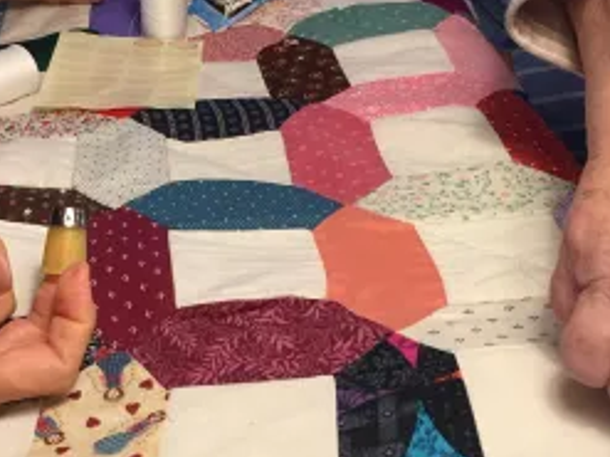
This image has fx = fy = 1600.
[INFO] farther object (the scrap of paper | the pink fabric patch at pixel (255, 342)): The scrap of paper.
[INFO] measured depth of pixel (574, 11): 83.8 cm.
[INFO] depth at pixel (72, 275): 78.1 cm.
